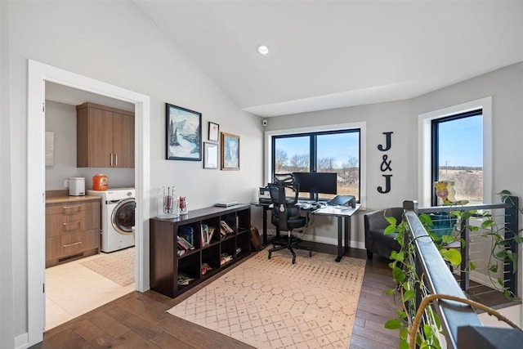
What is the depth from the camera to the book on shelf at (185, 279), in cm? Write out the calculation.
Opposite edges: (177, 279), (193, 279)
Physical size parallel to the image plane ~ 18.8 cm
Apparent size = 193 - 177 = 16 px
Focal length ~ 240 px
Distance from the camera = focal length * physical size / apparent size = 240 * 18.8 / 16 = 282.0 cm
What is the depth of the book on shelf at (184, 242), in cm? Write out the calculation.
Opposite edges: (176, 236), (193, 249)
Physical size parallel to the image plane ~ 24.3 cm
Apparent size = sqrt((193 - 176)**2 + (249 - 236)**2) = 21 px
Distance from the camera = focal length * physical size / apparent size = 240 * 24.3 / 21 = 277.7 cm
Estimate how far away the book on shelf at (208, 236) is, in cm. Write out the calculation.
Opposite edges: (204, 224), (204, 246)
Physical size parallel to the image plane ~ 28.3 cm
Apparent size = 246 - 224 = 22 px
Distance from the camera = focal length * physical size / apparent size = 240 * 28.3 / 22 = 308.7 cm
